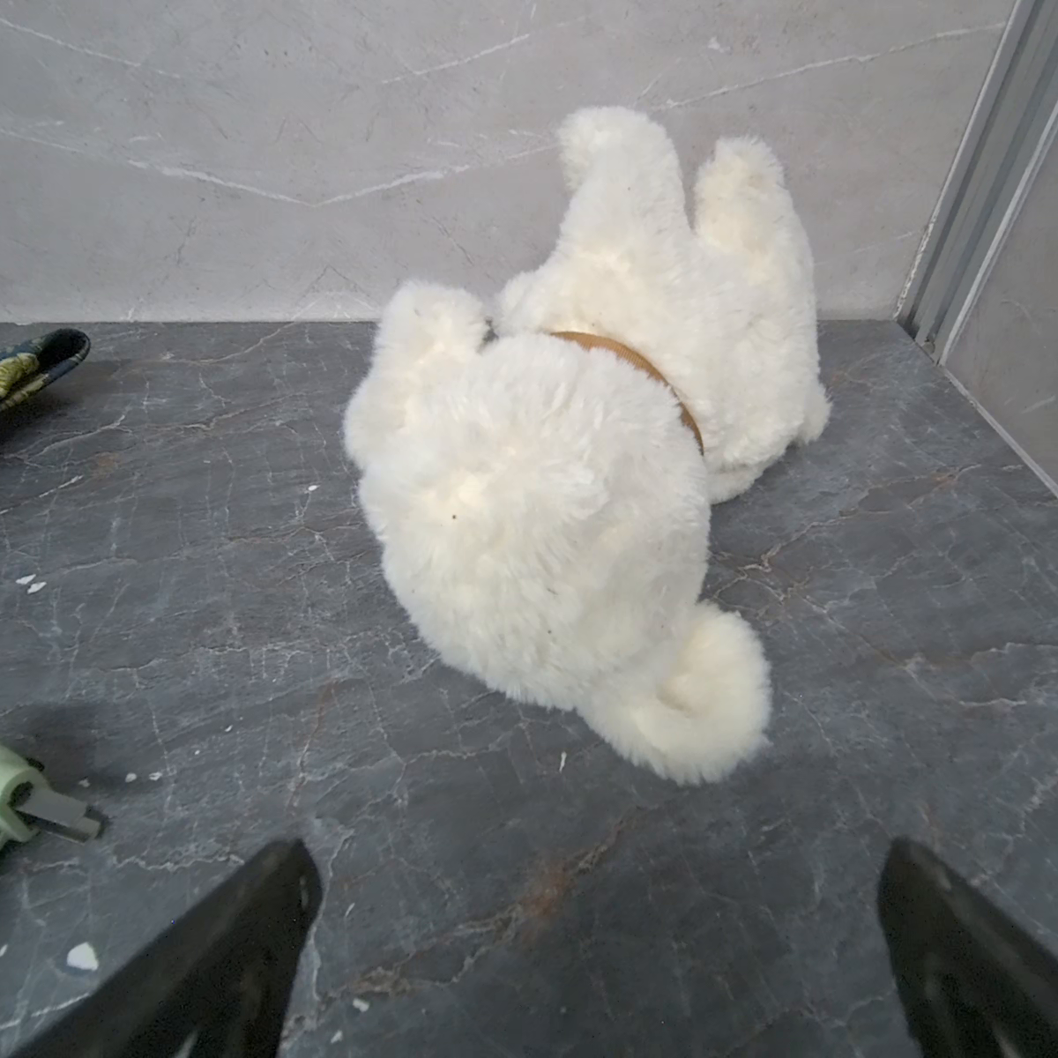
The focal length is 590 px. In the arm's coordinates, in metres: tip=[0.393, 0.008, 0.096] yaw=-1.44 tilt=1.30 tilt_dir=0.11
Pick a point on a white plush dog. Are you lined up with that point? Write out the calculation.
White plush dog: at (549, 457)
Going straight down, the gripper lands at: (589, 1001)
Offset right in the picture ≈ -0.016 m
Offset up in the picture ≈ 0.089 m
Picture right, in the arm's axes = (cos(yaw), sin(yaw)) = (cos(-1.44), sin(-1.44)) = (0.130, -0.991)
Picture up, in the arm's axes = (-sin(yaw), cos(yaw)) = (0.991, 0.130)
Move = offset right × picture right + offset up × picture up = -0.016 × (0.130, -0.991) + 0.089 × (0.991, 0.130) = (0.086, 0.027) m
Goal = tip + move = (0.393, 0.008) + (0.086, 0.027) = (0.479, 0.035) m
Length of the move = √(0.086² + 0.027²) = 0.090 m
Lined up (within 0.02 m)? 0.090 ≥ 0.02, so no
